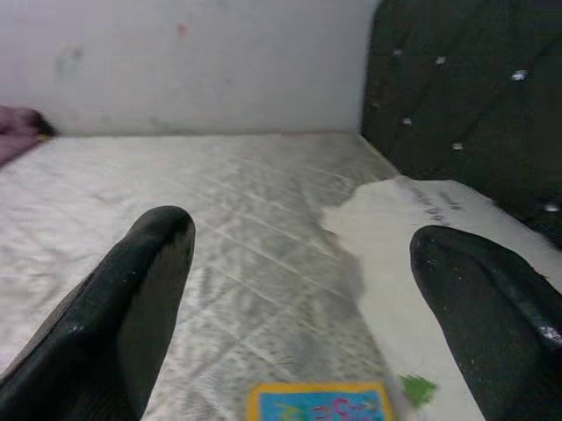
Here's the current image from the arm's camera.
> How far does the camera sit from the book at (320, 403)?
(A) 470 mm (B) 310 mm
(A) 470 mm
> How far does the camera sit from the spot at (375, 186)?
(A) 377 mm (B) 752 mm
(B) 752 mm
> How far does the camera sit from the spot at (226, 274)?
(A) 694 mm (B) 332 mm
(A) 694 mm
> How far does the camera sit from the spot at (124, 288)?
(A) 64 mm (B) 33 mm
(A) 64 mm
> How far does the camera sit from the spot at (400, 354)?
(A) 444 mm (B) 834 mm (C) 237 mm
(A) 444 mm
> How far does the camera sit from the spot at (23, 250)?
(A) 758 mm (B) 411 mm (C) 1399 mm
(A) 758 mm
> Judging from the image, how far is the book at (320, 403) from the spot at (23, 250)?
(A) 320 mm (B) 689 mm
(B) 689 mm
